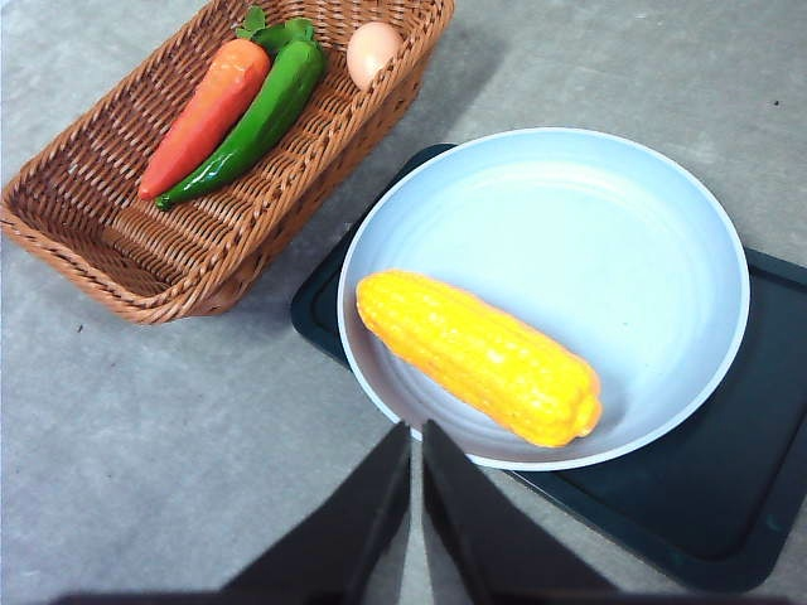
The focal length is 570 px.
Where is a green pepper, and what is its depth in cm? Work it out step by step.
Position in the image: (298, 68)
Edges: (195, 197), (318, 47)
Span in the image = √((318 − 195)² + (197 − 47)²) = 194 px
True span ≈ 13.7 cm
Depth = focal length × true span ÷ span in the image = 570 × 13.7 ÷ 194 = 40.3 cm
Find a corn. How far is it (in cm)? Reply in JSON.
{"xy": [494, 362], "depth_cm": 24.2}
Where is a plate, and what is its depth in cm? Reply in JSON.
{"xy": [581, 232], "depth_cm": 31.7}
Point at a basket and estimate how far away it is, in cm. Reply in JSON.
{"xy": [155, 265], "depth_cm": 37.5}
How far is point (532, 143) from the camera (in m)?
0.334
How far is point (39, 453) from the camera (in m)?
0.329
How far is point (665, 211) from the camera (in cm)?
30.3
